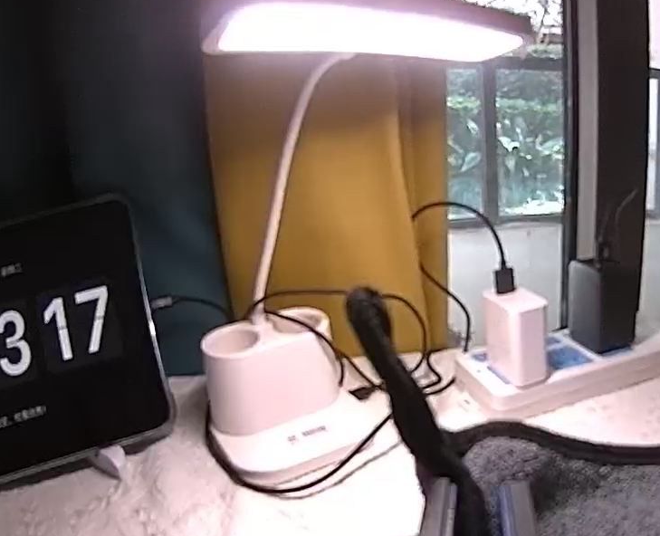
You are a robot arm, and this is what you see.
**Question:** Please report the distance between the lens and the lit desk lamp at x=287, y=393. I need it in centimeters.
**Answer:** ~36.3 centimeters.

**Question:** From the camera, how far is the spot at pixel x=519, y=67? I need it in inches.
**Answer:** ~75.4 inches.

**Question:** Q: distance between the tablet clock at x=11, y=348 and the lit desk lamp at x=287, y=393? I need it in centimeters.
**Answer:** ~20.9 centimeters.

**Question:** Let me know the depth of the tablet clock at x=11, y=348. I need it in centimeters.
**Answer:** ~35.2 centimeters.

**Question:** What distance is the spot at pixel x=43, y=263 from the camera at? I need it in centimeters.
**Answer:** ~37.6 centimeters.

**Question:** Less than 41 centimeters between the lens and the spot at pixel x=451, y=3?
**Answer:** Yes.

